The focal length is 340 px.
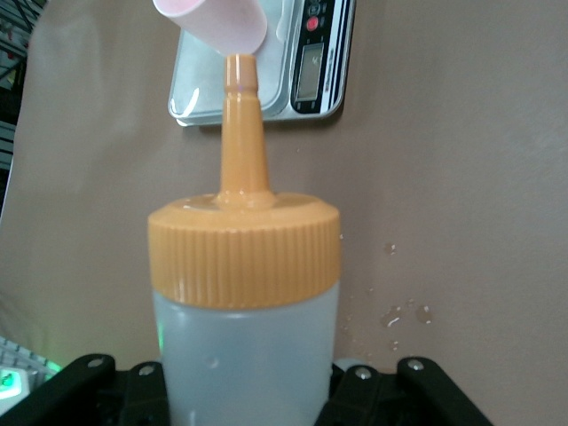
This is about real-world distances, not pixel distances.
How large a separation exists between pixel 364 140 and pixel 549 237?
158mm

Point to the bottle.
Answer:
(244, 303)

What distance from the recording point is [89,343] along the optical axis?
44.4 cm

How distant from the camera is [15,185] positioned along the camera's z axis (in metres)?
0.595

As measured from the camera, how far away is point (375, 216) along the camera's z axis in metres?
0.295

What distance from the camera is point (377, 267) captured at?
28.8 cm

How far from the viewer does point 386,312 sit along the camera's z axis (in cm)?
28.0

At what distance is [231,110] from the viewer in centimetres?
8.7

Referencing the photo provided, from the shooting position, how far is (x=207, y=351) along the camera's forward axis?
0.263 ft

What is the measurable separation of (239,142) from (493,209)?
23.7 centimetres

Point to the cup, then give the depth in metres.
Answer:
[213, 26], 0.283 metres

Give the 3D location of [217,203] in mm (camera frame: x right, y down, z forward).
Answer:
(-17, -3, 88)

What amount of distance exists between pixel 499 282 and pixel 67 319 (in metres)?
0.519

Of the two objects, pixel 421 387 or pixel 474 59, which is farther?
pixel 474 59

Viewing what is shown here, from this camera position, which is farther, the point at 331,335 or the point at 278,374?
the point at 331,335

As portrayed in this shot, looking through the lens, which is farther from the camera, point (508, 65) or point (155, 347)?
point (155, 347)

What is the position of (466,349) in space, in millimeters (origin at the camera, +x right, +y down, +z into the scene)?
(132, 99, 250)

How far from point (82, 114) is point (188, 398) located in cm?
56.4

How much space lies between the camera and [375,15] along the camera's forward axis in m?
0.322
